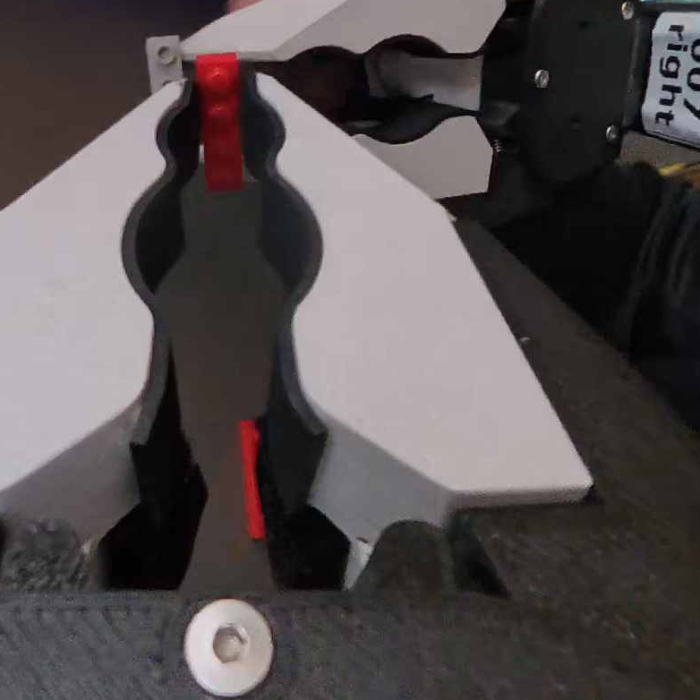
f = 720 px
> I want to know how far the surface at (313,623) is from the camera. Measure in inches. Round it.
I'd say 2in.
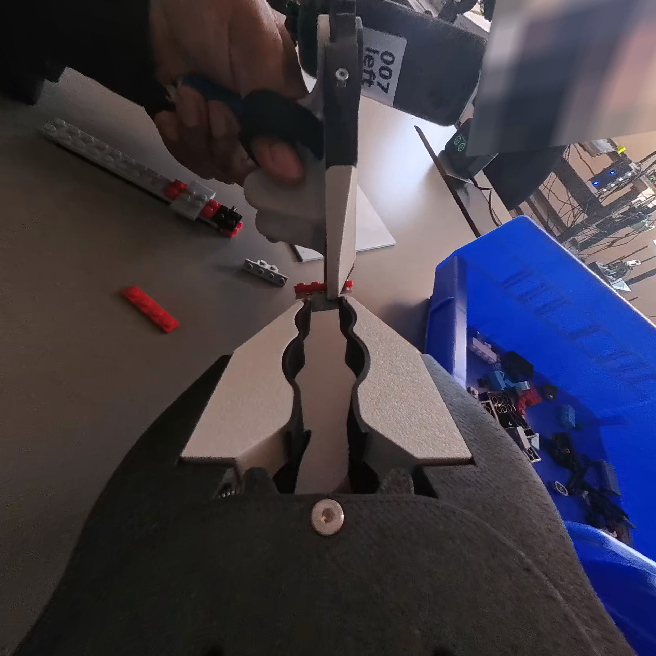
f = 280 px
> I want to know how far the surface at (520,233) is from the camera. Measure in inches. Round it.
I'd say 9in.
